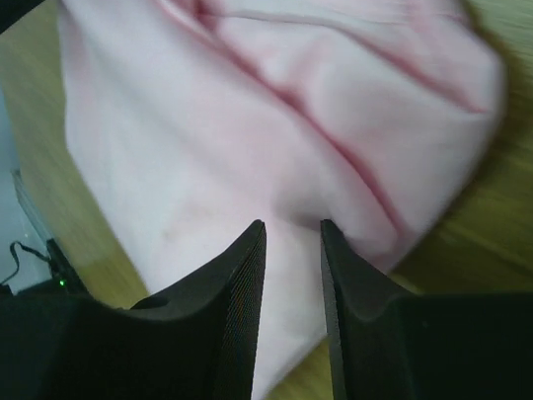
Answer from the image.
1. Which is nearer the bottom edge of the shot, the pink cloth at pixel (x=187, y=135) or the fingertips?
The fingertips
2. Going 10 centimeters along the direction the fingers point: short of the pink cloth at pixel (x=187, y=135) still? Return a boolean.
False
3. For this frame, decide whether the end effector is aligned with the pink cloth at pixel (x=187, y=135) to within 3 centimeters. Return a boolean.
False
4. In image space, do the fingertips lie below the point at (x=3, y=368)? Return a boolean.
False
